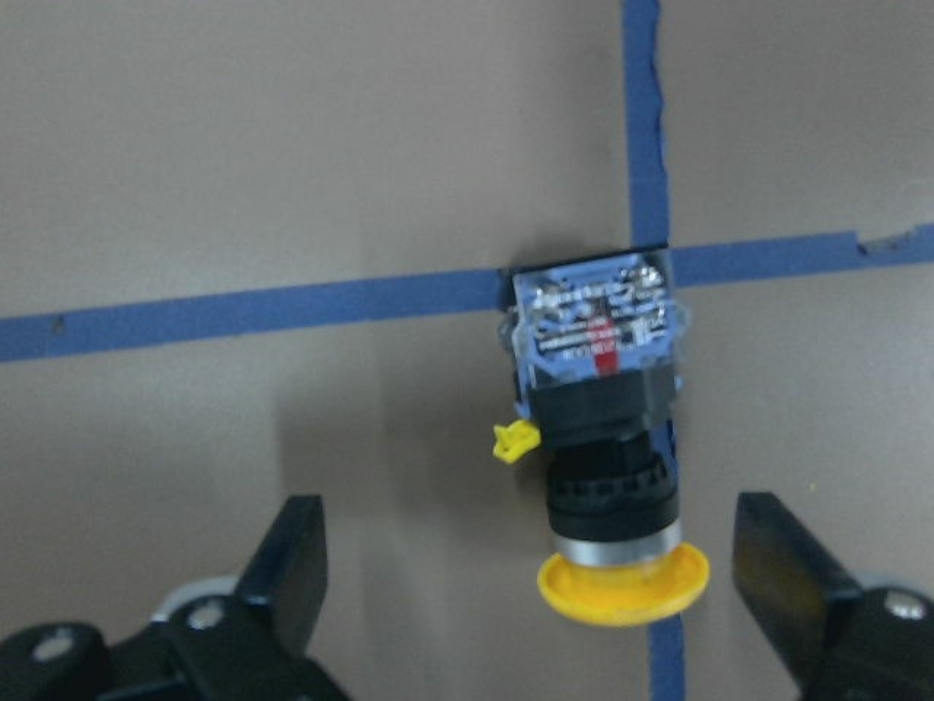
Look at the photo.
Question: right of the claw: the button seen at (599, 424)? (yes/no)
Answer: Yes.

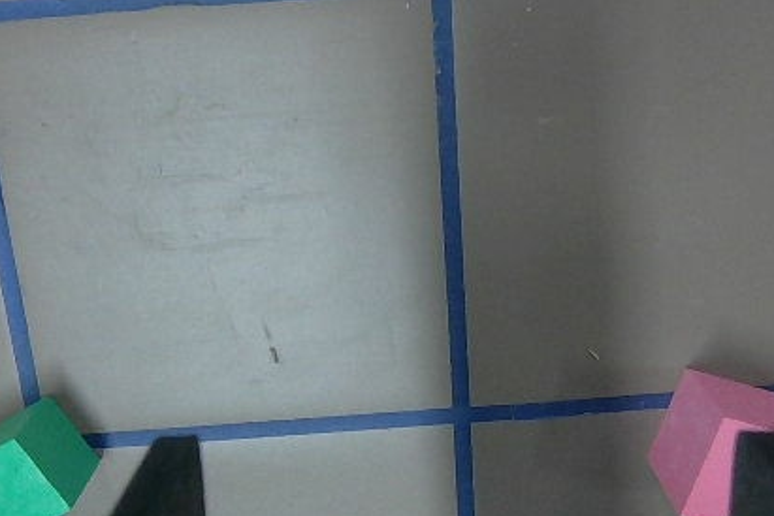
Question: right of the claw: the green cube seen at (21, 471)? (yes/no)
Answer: No.

